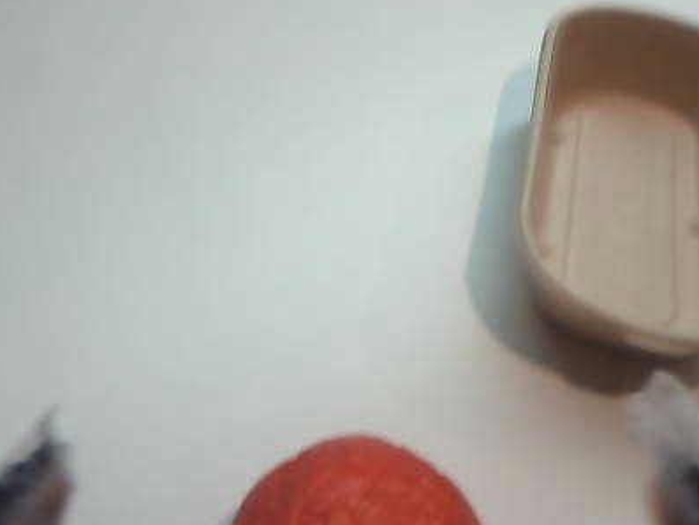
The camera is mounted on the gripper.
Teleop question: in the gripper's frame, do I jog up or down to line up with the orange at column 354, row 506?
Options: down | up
down
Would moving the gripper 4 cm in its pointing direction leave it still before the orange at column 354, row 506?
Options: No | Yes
Yes
